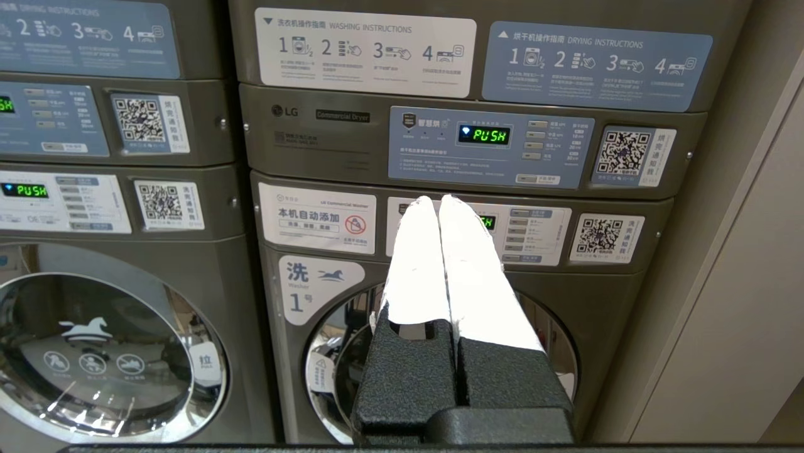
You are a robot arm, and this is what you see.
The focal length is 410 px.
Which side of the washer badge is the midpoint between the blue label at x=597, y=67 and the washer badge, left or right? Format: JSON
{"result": "right"}
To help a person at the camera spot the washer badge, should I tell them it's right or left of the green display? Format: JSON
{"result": "left"}
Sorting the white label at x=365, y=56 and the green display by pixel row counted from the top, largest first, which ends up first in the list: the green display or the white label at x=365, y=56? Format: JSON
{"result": "the green display"}
